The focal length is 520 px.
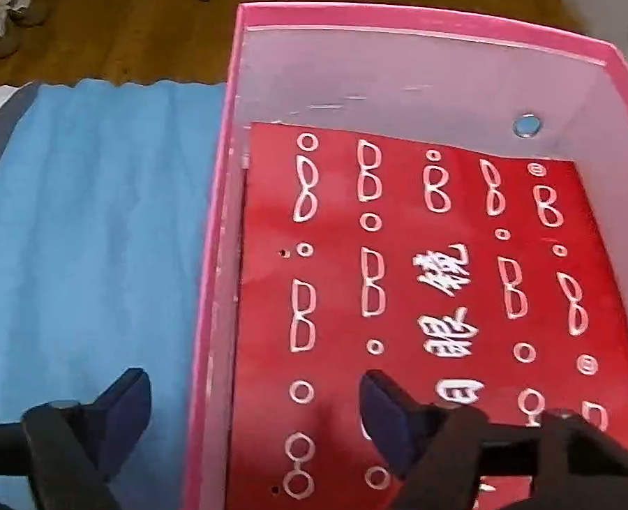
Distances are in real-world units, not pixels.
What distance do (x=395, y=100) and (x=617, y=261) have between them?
0.487ft

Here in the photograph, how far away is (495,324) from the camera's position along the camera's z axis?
0.773ft

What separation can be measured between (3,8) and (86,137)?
0.959 m

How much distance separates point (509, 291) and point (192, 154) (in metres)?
0.202

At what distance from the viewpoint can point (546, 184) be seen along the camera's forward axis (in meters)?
0.280

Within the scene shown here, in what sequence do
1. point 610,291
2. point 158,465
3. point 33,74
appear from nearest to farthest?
point 158,465
point 610,291
point 33,74

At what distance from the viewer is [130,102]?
336 mm

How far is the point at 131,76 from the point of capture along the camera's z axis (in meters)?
0.940

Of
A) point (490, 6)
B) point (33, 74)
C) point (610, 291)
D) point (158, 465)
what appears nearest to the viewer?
point (158, 465)

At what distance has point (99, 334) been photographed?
0.811 feet

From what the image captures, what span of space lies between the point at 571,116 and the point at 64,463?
0.300 metres

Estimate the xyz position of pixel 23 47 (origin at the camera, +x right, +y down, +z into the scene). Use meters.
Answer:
(-0.634, -0.468, 0.964)

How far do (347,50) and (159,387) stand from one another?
0.614 feet

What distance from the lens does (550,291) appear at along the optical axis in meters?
0.246

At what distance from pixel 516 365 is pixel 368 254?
88 millimetres

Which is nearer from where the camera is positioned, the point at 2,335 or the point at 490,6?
the point at 2,335

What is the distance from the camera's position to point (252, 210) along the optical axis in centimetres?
24.9

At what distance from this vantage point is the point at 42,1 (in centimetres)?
101.8

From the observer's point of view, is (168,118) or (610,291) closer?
(610,291)

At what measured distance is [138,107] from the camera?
334 mm

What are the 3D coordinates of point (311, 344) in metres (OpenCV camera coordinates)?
(-0.001, 0.039, 0.225)

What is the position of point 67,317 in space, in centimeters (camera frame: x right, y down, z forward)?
(-12.8, 3.3, 24.9)

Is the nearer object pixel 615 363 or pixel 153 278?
pixel 615 363
